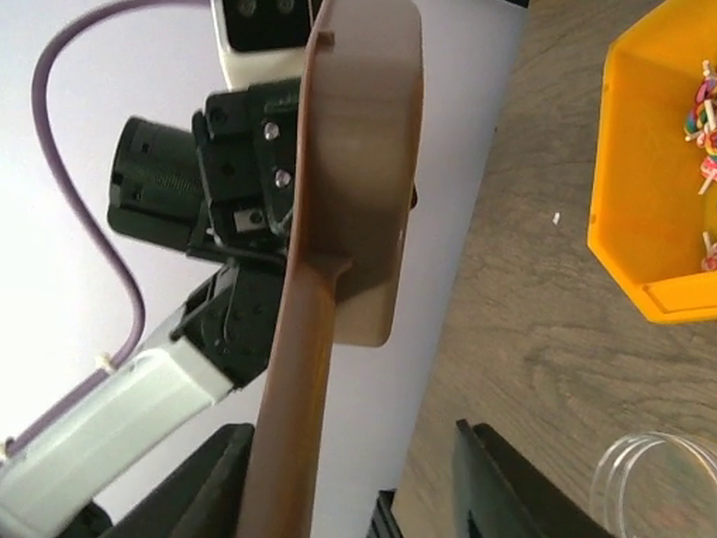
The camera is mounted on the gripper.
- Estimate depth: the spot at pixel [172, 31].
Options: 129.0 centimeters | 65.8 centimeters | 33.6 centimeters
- 65.8 centimeters
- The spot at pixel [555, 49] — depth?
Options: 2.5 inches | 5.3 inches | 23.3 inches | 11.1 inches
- 23.3 inches
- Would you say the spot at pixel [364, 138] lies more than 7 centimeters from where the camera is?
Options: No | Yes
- Yes
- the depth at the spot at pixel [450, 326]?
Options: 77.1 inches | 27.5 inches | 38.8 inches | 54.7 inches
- 27.5 inches
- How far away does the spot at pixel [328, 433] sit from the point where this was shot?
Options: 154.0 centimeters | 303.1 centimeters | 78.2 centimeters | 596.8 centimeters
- 78.2 centimeters
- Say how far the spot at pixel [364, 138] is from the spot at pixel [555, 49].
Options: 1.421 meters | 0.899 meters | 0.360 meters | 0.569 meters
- 0.569 meters
